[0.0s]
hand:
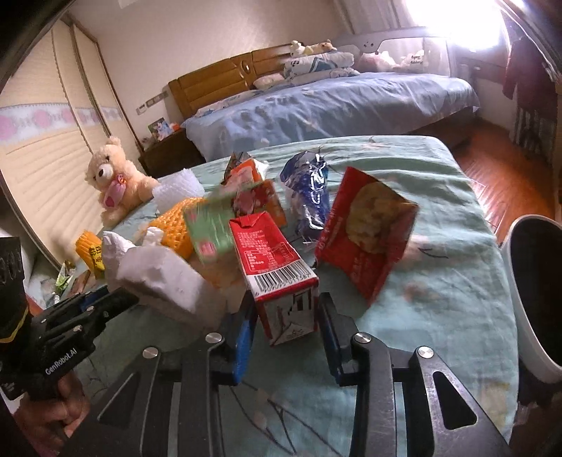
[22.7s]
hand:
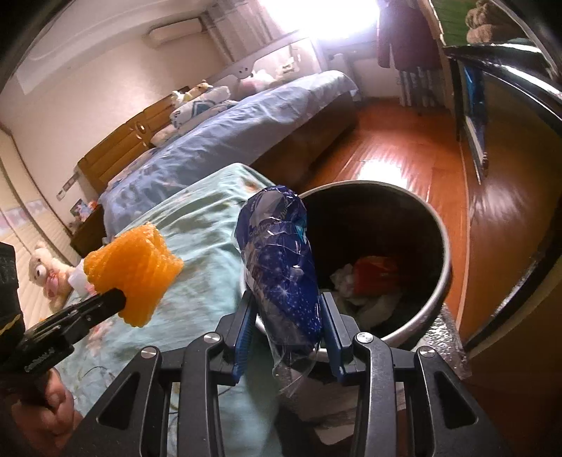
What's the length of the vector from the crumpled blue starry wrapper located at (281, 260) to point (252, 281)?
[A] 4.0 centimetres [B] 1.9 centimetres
B
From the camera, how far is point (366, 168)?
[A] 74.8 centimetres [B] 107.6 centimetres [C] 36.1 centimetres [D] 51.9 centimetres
B
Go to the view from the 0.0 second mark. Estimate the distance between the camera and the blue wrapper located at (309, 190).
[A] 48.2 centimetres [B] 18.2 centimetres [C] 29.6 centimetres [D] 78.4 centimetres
B
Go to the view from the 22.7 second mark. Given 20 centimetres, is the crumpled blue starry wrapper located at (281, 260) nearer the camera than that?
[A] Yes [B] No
A
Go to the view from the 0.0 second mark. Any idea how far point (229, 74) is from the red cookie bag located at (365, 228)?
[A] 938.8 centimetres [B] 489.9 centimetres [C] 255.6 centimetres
C
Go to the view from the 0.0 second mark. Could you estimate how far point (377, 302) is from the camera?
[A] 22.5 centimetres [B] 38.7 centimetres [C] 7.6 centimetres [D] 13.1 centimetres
D
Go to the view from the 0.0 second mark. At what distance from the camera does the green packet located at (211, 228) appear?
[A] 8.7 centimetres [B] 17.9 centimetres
B
